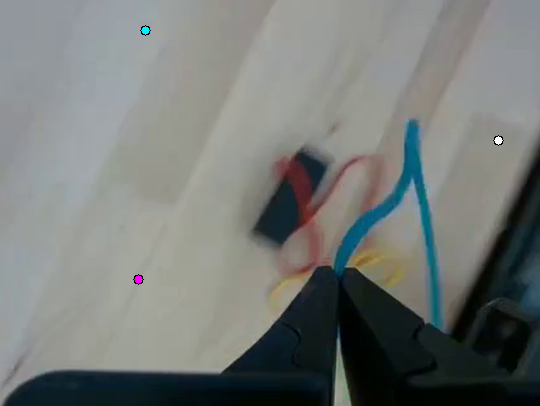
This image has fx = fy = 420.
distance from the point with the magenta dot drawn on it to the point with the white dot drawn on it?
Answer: about 236mm
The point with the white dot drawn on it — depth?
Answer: about 257mm
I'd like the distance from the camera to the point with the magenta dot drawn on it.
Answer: about 244mm
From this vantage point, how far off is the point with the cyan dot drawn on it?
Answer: about 242mm
